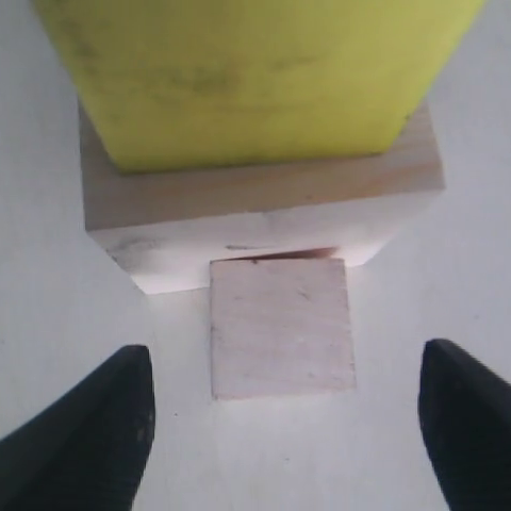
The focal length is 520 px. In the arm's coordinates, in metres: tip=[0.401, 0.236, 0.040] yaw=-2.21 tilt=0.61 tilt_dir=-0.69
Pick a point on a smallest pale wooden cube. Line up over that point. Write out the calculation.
Smallest pale wooden cube: at (280, 324)
Where the gripper would land: (281, 379)
Error right in the image ~ -0.001 m
Error up in the image ~ 0.014 m
Image right, in the arm's axes = (cos(yaw), sin(yaw)) = (cos(-2.21), sin(-2.21)) = (-0.597, -0.803)
Image up, in the arm's axes = (-sin(yaw), cos(yaw)) = (0.803, -0.597)
Move = error right * image right + error up * image up = -0.001 * (-0.597, -0.803) + 0.014 * (0.803, -0.597) = (0.012, -0.008) m
Target = tip + move = (0.401, 0.236) + (0.012, -0.008) = (0.413, 0.228) m
Distance to move = sqrt(0.012**2 + (-0.008)**2) = 0.014 m
Already lined up (within 0.02 m)? 0.014 < 0.02, so yes
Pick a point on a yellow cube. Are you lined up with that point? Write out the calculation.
Yellow cube: at (186, 82)
Where the gripper would land: (281, 379)
Error right in the image ~ -0.020 m
Error up in the image ~ 0.046 m
Image right, in the arm's axes = (cos(yaw), sin(yaw)) = (cos(-2.21), sin(-2.21)) = (-0.597, -0.803)
Image up, in the arm's axes = (-sin(yaw), cos(yaw)) = (0.803, -0.597)
Move = error right * image right + error up * image up = -0.020 * (-0.597, -0.803) + 0.046 * (0.803, -0.597) = (0.049, -0.011) m
Target = tip + move = (0.401, 0.236) + (0.049, -0.011) = (0.450, 0.225) m
Distance to move = sqrt(0.049**2 + (-0.011)**2) = 0.050 m
Lined up (within 0.02 m)? 0.050 >= 0.02, so no
